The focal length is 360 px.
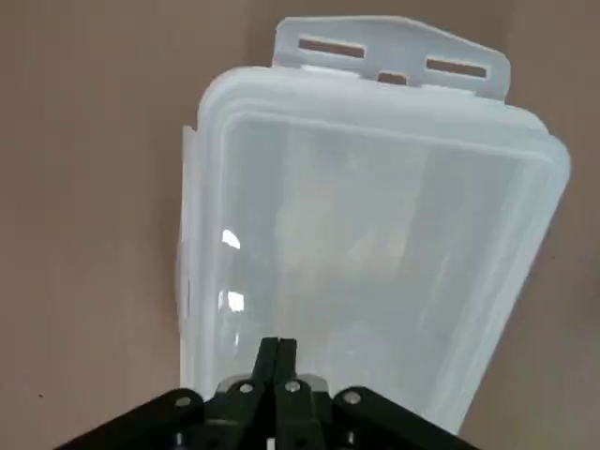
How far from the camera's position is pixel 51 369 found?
341mm

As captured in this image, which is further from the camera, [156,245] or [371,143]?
[156,245]

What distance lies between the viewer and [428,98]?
0.146 m

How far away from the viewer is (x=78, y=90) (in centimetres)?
24.5

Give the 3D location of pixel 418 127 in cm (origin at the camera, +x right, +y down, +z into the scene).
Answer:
(4.6, -3.9, 14.1)

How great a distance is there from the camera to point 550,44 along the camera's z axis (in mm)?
236

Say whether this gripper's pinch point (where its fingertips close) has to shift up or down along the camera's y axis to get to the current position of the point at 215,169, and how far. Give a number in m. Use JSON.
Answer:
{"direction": "up", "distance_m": 0.079}

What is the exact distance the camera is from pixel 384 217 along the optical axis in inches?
9.96

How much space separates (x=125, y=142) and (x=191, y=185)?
0.133 metres

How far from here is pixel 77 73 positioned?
24.1 cm

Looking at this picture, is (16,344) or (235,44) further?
(16,344)

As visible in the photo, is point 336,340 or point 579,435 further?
point 579,435

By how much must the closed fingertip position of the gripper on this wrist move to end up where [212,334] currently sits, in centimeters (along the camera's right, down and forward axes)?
(-3.8, 0.1, 3.3)

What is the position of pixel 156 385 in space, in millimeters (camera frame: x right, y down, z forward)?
(-141, 155, 351)

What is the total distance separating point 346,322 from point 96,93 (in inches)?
9.70

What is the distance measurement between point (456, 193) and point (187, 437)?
18.9 cm

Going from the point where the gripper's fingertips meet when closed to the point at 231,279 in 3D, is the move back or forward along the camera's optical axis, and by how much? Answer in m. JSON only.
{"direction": "forward", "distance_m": 0.096}

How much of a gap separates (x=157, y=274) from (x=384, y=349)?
0.197 meters

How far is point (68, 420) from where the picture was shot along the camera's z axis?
0.368 m

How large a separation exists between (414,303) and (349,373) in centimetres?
8.7

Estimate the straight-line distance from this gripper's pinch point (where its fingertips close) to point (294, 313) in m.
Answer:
0.125

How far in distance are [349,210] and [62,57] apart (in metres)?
0.216

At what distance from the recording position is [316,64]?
0.148 meters

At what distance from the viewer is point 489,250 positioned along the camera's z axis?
19.4cm

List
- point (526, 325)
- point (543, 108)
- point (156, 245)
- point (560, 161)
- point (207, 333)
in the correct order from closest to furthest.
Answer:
point (560, 161), point (207, 333), point (543, 108), point (156, 245), point (526, 325)

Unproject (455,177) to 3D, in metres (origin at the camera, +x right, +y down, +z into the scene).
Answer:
(0.090, -0.029, 0.211)

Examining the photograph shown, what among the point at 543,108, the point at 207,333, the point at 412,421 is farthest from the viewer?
the point at 543,108
